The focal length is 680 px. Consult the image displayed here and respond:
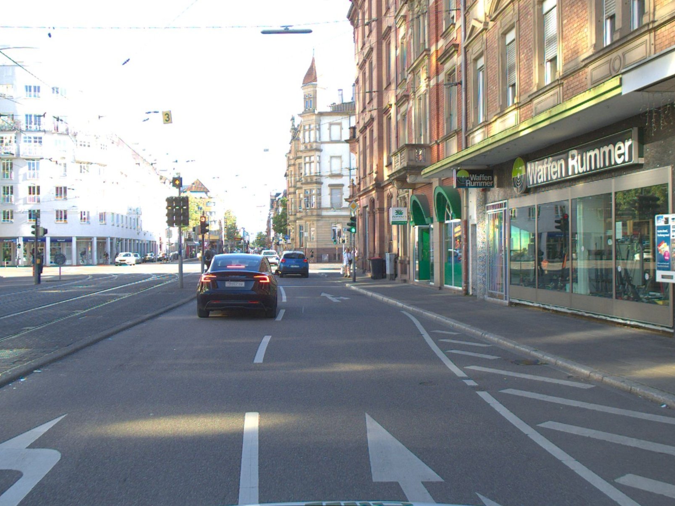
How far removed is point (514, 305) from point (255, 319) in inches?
273

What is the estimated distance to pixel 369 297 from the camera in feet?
79.2

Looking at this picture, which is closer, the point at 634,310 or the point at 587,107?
the point at 587,107

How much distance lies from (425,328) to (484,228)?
6915mm

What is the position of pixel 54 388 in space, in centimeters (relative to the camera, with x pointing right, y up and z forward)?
(-318, -145, 758)

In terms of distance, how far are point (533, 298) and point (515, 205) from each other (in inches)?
98.5

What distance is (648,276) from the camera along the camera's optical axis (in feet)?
38.5

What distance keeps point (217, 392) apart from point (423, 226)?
864 inches

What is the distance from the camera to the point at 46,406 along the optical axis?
6594 millimetres

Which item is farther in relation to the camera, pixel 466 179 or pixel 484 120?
pixel 484 120

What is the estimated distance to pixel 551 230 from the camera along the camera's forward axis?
1966 cm

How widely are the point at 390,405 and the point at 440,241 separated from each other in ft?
61.2

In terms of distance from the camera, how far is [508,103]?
1917 cm

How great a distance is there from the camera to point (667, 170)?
11.3m

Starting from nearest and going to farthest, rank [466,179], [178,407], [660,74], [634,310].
[178,407]
[660,74]
[634,310]
[466,179]

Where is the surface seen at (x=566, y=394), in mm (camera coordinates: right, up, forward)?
(2514, -1486, 7541)

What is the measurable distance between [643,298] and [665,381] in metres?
5.10

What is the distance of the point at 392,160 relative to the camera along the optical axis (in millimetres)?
34275

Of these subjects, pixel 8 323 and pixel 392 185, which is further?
pixel 392 185

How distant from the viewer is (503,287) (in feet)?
62.2

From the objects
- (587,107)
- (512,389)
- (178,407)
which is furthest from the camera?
(587,107)

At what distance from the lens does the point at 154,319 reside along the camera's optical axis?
15.3 metres

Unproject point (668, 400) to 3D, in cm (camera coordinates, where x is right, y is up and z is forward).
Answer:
(348, -148, 724)
